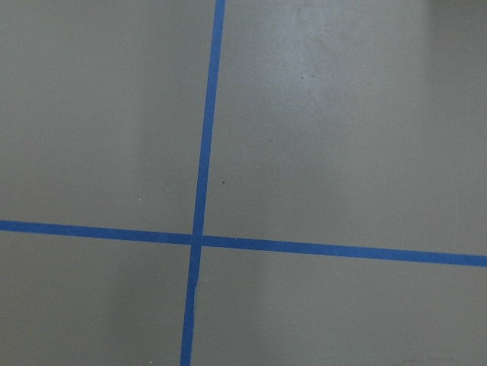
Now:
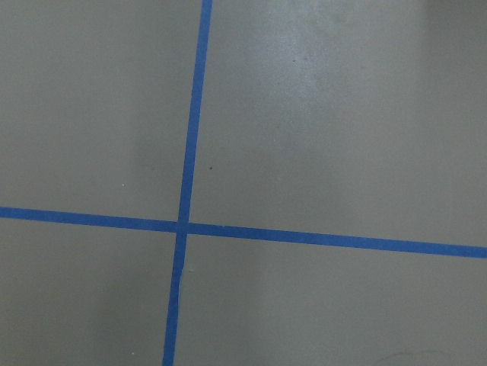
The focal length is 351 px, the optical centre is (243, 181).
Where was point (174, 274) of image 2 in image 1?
[189, 285]
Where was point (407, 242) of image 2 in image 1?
[414, 252]
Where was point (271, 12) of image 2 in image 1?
[279, 32]
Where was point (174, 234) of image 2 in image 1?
[189, 246]
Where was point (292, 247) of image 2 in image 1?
[303, 258]
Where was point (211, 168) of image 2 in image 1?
[223, 182]
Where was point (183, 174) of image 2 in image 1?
[196, 189]
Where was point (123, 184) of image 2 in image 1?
[140, 199]
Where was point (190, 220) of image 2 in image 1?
[204, 233]
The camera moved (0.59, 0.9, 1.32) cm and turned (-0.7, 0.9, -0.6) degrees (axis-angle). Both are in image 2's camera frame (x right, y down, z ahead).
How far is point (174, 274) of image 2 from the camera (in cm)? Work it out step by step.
Same point in image 1: (189, 285)
Lens distortion: small
Without the rotation = (189, 285) rotated by (0.7, -0.9, 0.6) degrees = (182, 280)
Shift in x = 182 - 174 = 8 px, too small to triangulate
Depth ≈ 32.0 cm
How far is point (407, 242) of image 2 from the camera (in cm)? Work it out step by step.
Same point in image 1: (414, 252)
Lens distortion: small
Without the rotation = (414, 252) rotated by (0.7, -0.9, 0.6) degrees = (406, 249)
Shift in y = 249 - 242 = 7 px, too small to triangulate
Depth ≈ 32.0 cm
